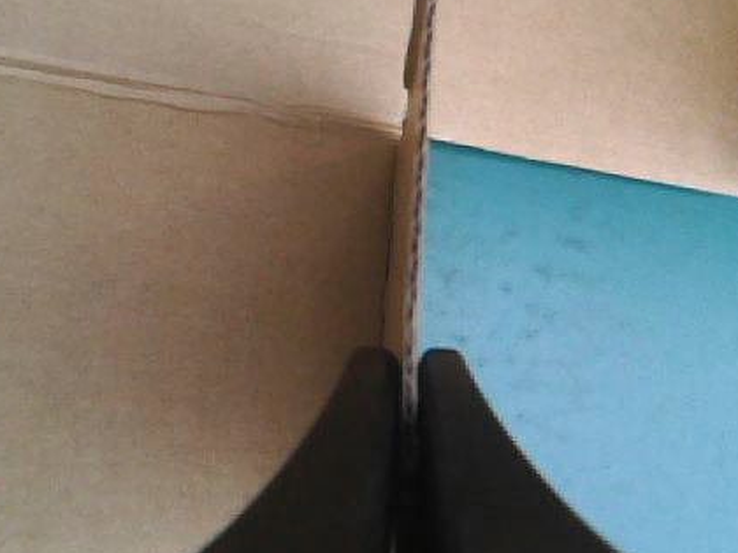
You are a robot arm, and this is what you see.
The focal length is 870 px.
Input: what is distance between the surface at (43, 30) and the surface at (422, 460)
Use mm. Number only.
Output: 135
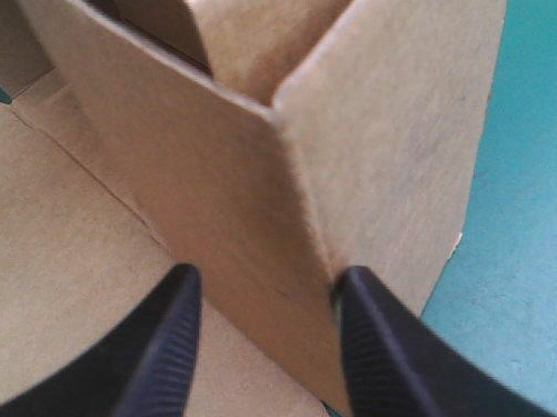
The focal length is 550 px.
Input: what is distance between the surface at (530, 346) and the surface at (506, 25)
Use mm. Number only.
Output: 180
